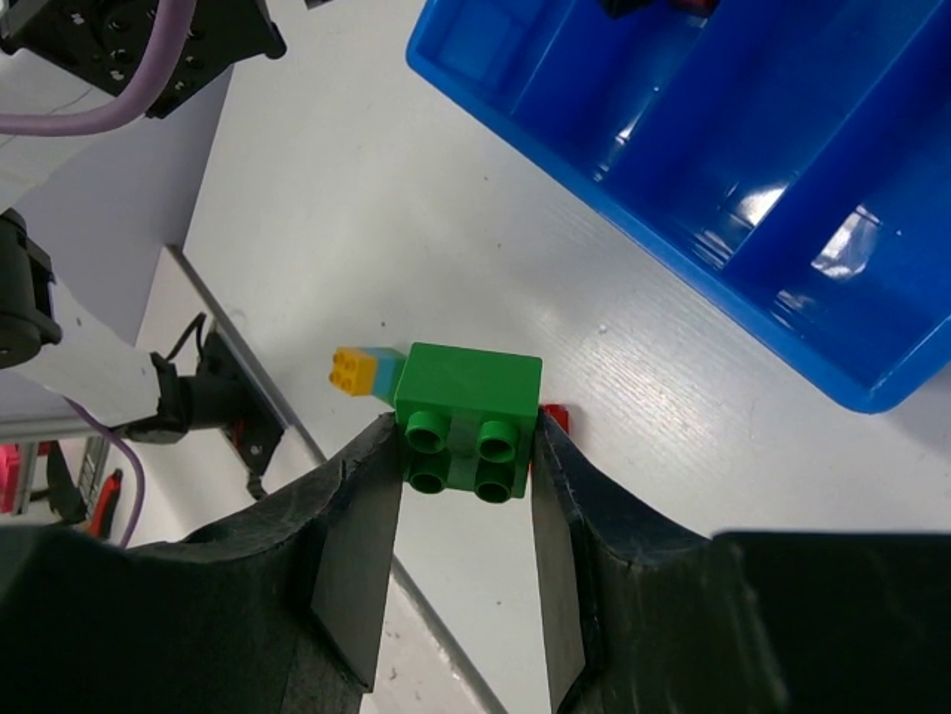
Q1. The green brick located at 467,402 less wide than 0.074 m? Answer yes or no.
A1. Yes.

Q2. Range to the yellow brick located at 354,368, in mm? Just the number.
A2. 461

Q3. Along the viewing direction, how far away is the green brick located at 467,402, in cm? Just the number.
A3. 12.8

